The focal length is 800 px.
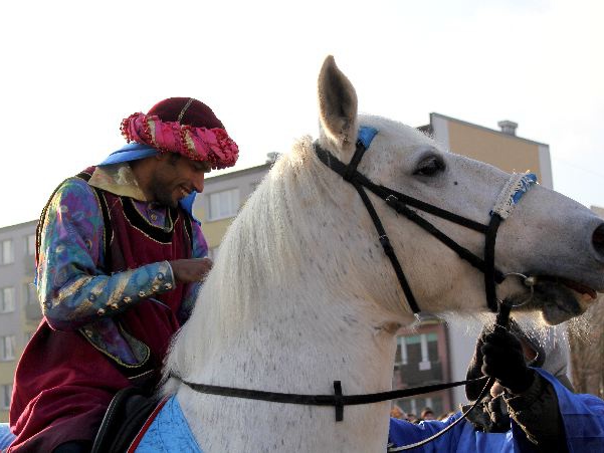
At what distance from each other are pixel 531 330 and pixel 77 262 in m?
2.19

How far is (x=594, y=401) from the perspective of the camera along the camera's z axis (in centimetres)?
413

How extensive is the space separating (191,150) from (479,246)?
59.5 inches

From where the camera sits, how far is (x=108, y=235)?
381 cm

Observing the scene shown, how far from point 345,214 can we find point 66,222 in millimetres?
1263

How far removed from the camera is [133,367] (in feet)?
12.2

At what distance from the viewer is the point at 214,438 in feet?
10.5

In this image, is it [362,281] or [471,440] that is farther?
[471,440]

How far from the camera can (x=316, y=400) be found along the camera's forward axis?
3152 mm

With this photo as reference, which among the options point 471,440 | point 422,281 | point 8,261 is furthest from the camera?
point 8,261

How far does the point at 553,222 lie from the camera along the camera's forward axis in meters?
3.24

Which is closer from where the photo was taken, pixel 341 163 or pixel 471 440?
pixel 341 163

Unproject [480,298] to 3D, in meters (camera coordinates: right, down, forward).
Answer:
(0.75, 0.30, 3.33)

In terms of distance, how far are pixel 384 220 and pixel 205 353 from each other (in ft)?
3.15

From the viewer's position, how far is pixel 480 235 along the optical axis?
3.29 meters

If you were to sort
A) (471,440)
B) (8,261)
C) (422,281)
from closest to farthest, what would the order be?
(422,281) → (471,440) → (8,261)

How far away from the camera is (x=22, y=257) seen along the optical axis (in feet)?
182

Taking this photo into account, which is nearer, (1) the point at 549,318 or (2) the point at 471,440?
(1) the point at 549,318

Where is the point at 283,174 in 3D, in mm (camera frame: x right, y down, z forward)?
(-80, -232, 3541)

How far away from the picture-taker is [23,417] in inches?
141

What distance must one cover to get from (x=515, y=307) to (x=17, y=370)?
2324mm

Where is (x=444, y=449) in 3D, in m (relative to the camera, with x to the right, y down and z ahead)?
(0.85, 1.32, 4.74)

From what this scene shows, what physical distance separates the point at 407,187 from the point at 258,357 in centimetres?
95
